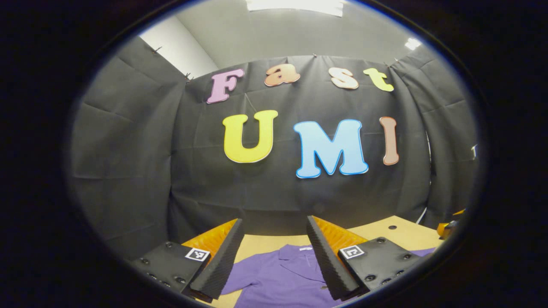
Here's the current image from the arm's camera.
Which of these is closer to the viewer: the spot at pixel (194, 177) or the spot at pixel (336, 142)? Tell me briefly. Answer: The spot at pixel (336, 142), by the look of it.
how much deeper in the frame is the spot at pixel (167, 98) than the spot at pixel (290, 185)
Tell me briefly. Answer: The spot at pixel (167, 98) is 12.0 centimeters farther back.
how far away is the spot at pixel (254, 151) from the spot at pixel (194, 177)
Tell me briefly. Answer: Looks like 45.3 centimeters.
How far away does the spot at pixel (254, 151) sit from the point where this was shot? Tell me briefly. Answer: About 73.6 centimeters.
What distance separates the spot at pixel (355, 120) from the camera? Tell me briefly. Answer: I'd estimate 66.4 centimeters.
